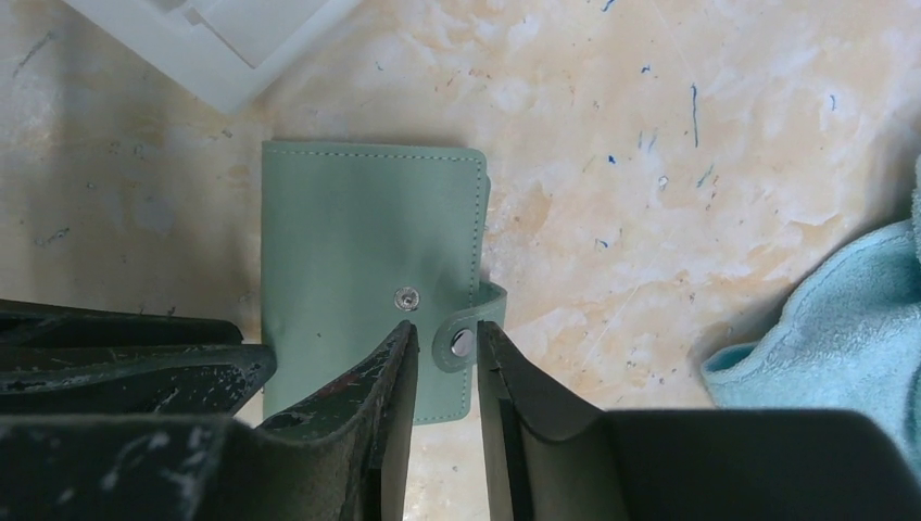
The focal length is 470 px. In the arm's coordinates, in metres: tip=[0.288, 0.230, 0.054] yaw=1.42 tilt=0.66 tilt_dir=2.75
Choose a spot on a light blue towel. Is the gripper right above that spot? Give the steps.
Light blue towel: at (835, 358)
Going straight down, the gripper lands at: (438, 307)
Offset right in the image ≈ 0.173 m
Offset up in the image ≈ -0.030 m
Image right, in the arm's axes = (cos(yaw), sin(yaw)) = (cos(1.42), sin(1.42)) = (0.150, 0.989)
Image up, in the arm's axes = (-sin(yaw), cos(yaw)) = (-0.989, 0.150)
Move = offset right * image right + offset up * image up = 0.173 * (0.150, 0.989) + (-0.030) * (-0.989, 0.150) = (0.056, 0.167) m
Goal = tip + move = (0.288, 0.230) + (0.056, 0.167) = (0.344, 0.397) m
Distance to move = sqrt(0.056^2 + 0.167^2) = 0.176 m
Lined up (within 0.02 m)? 0.176 >= 0.02, so no
